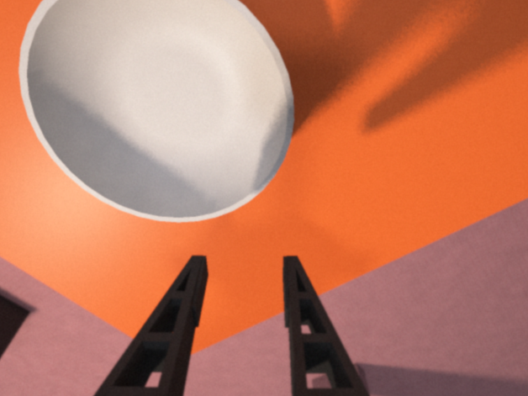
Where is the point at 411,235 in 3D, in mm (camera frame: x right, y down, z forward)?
(97, 24, 235)

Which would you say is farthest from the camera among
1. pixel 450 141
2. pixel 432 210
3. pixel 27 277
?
pixel 27 277

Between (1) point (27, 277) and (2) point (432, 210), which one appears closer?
(2) point (432, 210)

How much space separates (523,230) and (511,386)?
97.7 cm

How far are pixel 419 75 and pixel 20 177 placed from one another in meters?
0.226

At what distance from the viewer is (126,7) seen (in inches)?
5.83

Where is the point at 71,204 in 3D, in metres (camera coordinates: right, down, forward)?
(-0.118, 0.004, 0.220)

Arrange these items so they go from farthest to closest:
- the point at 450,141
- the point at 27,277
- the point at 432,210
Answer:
the point at 27,277, the point at 432,210, the point at 450,141

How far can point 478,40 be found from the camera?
16.6 centimetres

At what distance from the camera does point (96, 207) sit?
0.726 ft

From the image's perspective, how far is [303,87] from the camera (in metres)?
0.179

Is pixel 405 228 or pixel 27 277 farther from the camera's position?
pixel 27 277

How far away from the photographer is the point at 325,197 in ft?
0.712

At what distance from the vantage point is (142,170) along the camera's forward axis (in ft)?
0.635

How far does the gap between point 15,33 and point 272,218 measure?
0.161m

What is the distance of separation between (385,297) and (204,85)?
1.246 metres

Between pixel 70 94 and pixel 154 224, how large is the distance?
0.092 meters

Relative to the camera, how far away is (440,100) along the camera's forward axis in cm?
18.3

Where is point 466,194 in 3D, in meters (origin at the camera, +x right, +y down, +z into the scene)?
(0.123, -0.002, 0.216)

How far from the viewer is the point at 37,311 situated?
1.301 m

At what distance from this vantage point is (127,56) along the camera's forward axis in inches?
6.54

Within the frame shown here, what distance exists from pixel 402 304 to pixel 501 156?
47.61 inches

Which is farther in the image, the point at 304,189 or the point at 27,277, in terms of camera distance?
the point at 27,277
